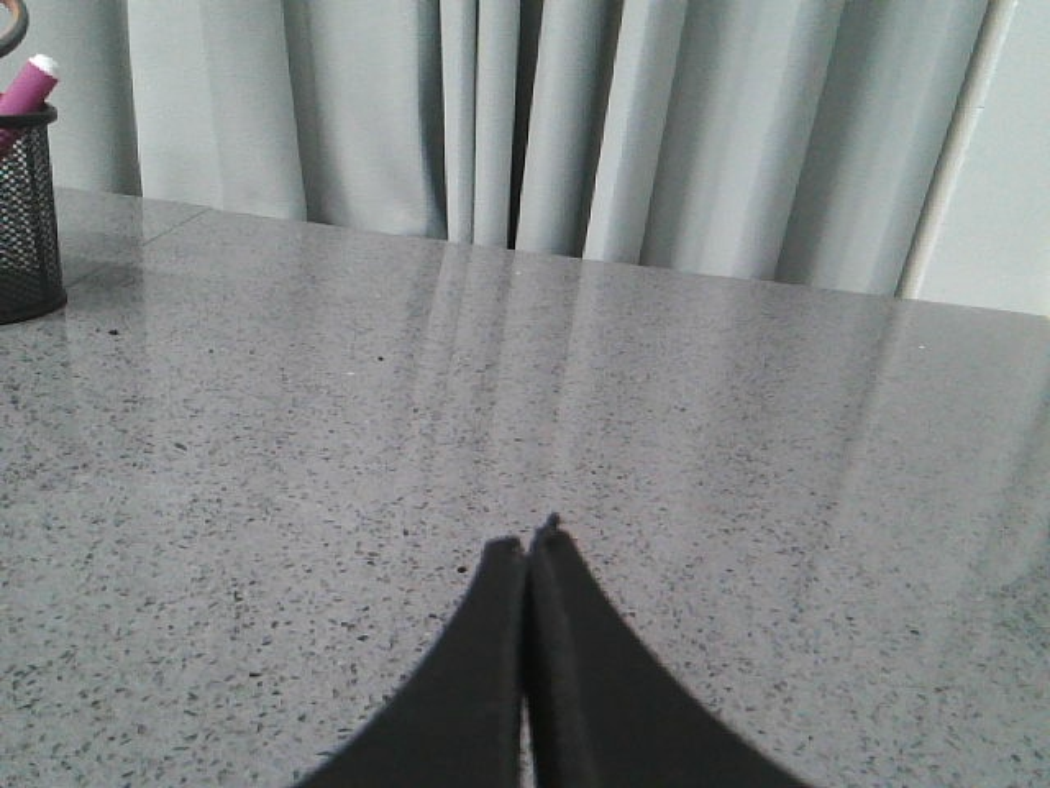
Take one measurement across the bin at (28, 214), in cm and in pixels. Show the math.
Actual size ≈ 9.8 cm
Opposite edges: (32, 114), (32, 317)
Apparent size = 317 − 114 = 203 px
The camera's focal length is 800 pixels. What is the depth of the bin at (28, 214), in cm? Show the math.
Depth = focal length × actual size / apparent size = 800 × 9.8 / 203 = 38.6 cm
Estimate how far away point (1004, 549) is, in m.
0.319
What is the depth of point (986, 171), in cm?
63.0
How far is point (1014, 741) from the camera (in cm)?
22.5
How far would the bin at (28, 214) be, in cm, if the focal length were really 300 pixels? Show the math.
Depth = focal length × actual size / apparent size = 300 × 9.8 / 203 = 14.5 cm
